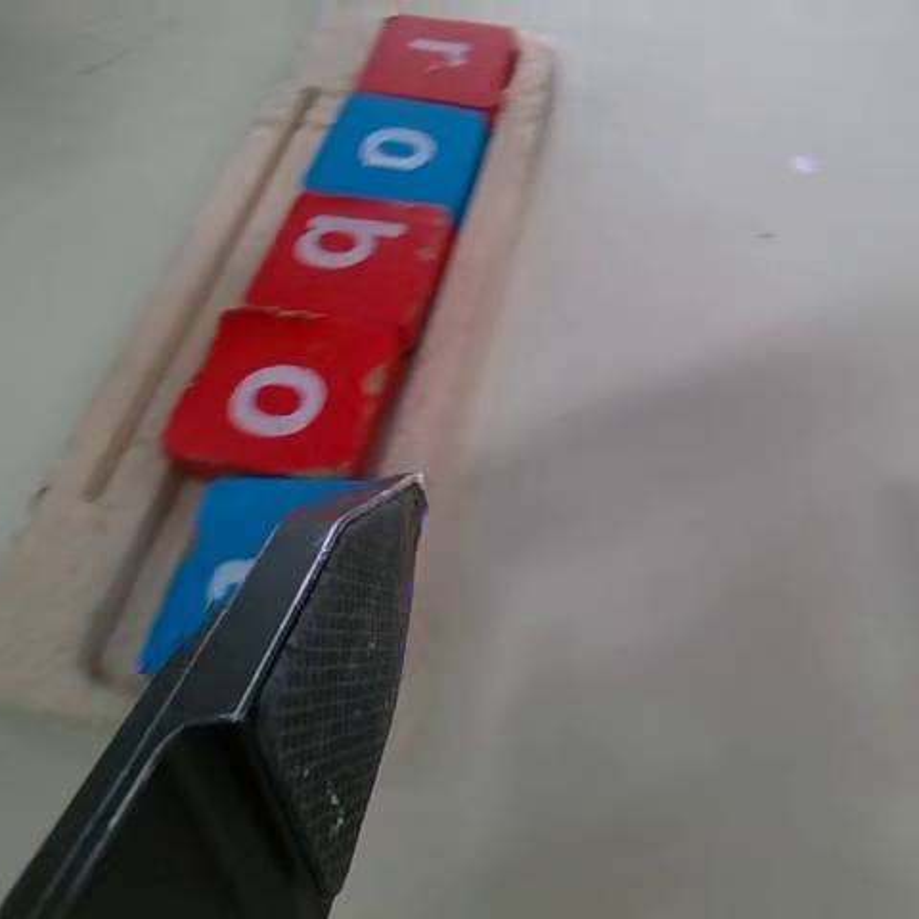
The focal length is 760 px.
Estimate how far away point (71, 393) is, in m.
0.136
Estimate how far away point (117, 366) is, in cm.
13.6
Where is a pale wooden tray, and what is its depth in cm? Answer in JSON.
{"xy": [69, 604], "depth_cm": 11.5}
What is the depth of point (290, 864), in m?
0.064
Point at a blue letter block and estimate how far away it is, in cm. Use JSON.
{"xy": [404, 152], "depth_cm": 16.0}
